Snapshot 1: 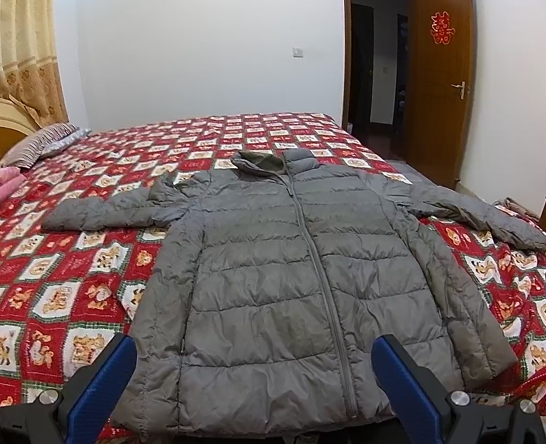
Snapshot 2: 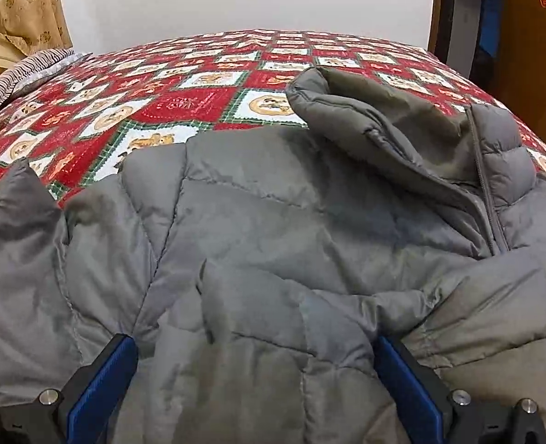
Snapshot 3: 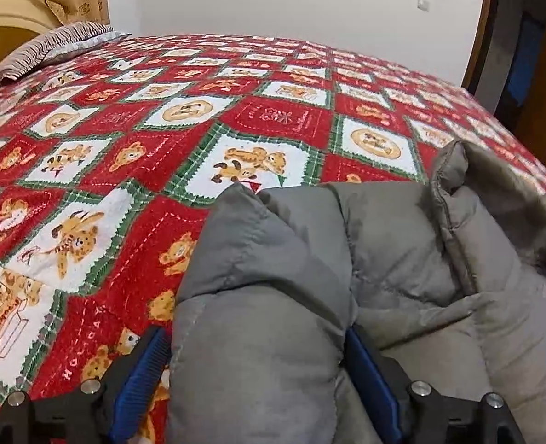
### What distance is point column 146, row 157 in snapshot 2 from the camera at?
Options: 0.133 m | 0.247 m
0.133 m

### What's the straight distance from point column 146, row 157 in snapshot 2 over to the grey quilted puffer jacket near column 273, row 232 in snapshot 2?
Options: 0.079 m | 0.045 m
0.079 m

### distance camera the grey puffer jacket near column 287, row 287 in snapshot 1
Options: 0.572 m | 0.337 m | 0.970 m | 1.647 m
0.337 m

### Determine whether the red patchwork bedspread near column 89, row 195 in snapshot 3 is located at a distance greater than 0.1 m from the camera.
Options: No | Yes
Yes

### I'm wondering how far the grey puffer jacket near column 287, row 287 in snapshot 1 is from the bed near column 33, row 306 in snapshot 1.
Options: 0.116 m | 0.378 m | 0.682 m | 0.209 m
0.378 m

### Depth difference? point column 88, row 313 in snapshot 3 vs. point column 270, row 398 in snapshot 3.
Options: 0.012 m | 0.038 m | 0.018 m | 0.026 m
0.038 m

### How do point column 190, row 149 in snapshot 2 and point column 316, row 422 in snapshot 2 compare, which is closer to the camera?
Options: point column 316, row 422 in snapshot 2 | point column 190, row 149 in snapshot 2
point column 316, row 422 in snapshot 2

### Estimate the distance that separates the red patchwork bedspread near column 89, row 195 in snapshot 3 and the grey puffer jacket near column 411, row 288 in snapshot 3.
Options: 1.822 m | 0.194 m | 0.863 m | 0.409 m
0.194 m

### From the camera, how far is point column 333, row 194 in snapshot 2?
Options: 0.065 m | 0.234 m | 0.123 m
0.123 m

